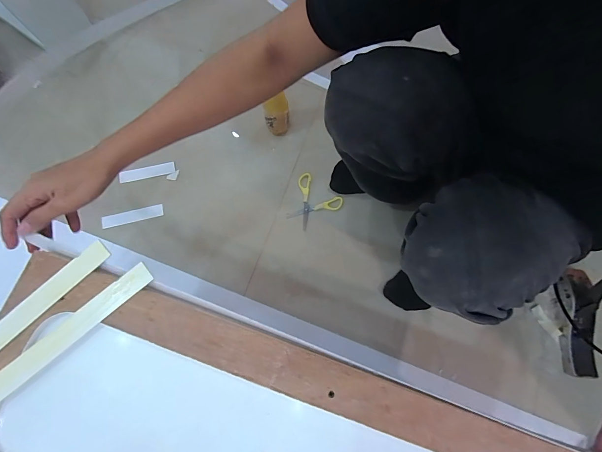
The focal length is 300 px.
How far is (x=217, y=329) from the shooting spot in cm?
32.2

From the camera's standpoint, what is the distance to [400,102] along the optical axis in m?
0.257

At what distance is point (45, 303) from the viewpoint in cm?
32.4

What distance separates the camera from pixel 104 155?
1.117 ft

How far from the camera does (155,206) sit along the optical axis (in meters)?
0.642

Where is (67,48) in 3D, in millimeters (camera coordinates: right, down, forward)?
(-541, -411, 680)

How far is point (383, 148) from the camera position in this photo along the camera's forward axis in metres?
0.291

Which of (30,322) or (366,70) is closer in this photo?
(366,70)

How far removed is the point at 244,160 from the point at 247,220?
14.3 centimetres

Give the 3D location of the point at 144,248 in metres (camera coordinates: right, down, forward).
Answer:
(-0.329, 0.047, 0.622)

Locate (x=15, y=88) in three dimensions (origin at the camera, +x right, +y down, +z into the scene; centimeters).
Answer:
(-63.1, -30.4, 64.8)

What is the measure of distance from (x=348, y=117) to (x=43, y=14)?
827 mm

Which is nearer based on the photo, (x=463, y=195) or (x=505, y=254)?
(x=505, y=254)

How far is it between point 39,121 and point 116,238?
329mm

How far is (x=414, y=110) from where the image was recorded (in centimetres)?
26.2

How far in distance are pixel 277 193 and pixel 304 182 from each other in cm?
6.6

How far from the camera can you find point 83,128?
70.8 cm

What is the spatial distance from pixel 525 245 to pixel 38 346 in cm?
47.0

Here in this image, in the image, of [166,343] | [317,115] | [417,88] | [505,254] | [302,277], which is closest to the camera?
[505,254]

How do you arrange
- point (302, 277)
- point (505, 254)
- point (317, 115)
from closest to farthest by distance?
point (505, 254) → point (302, 277) → point (317, 115)

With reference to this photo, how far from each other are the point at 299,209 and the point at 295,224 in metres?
0.034

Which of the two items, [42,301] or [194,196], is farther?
[194,196]

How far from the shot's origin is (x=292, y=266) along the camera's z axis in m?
0.627
